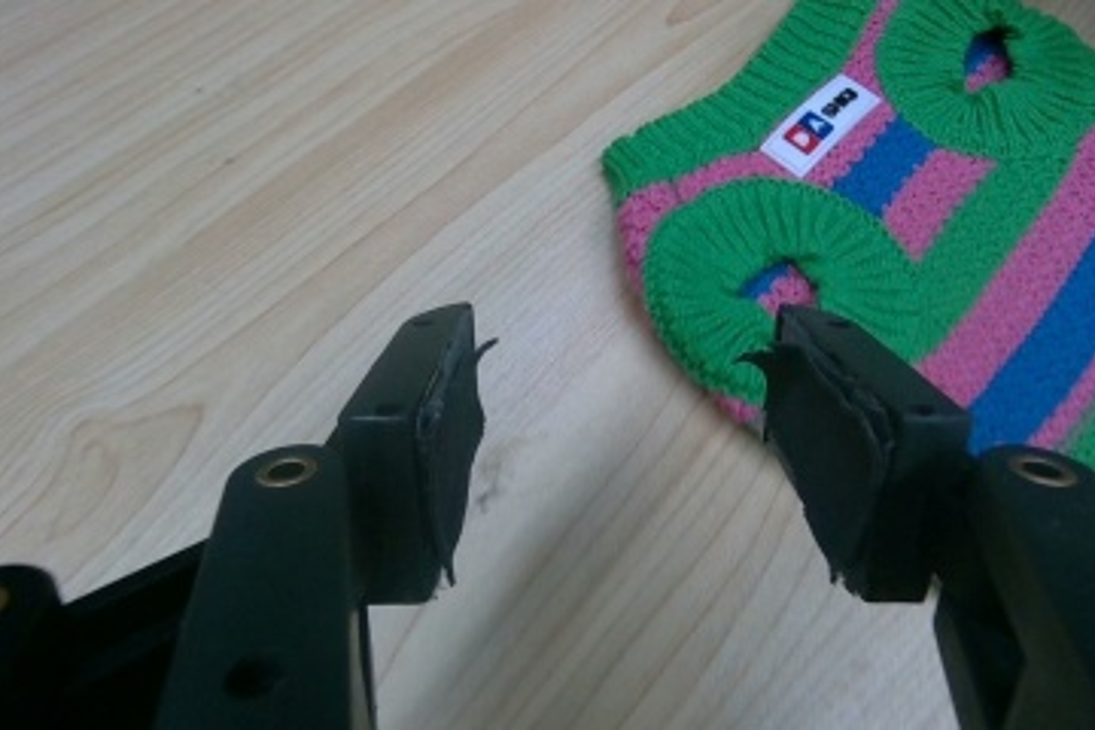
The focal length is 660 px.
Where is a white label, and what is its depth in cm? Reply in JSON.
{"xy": [825, 117], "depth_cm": 17.8}
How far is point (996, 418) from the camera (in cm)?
14.3
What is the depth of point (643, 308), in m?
0.163
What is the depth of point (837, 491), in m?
0.085
